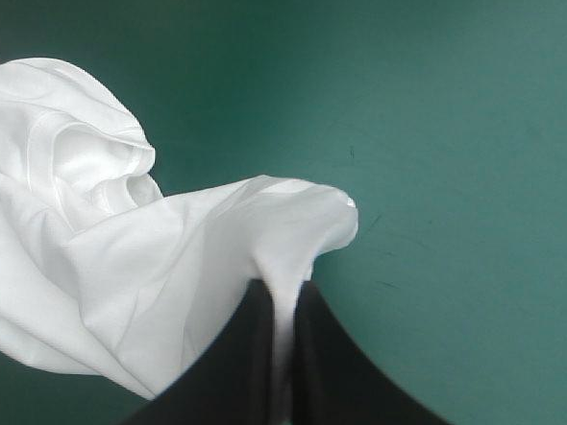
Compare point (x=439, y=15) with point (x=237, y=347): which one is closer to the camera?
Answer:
point (x=237, y=347)
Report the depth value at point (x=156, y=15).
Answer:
approx. 0.387 m
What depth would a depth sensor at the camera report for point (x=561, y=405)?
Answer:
approx. 0.320 m
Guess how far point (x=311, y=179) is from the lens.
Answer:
approx. 0.354 m
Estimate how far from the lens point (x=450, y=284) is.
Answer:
approx. 0.337 m
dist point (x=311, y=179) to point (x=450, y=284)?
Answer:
approx. 0.122 m
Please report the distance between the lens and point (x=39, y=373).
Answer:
approx. 0.339 m
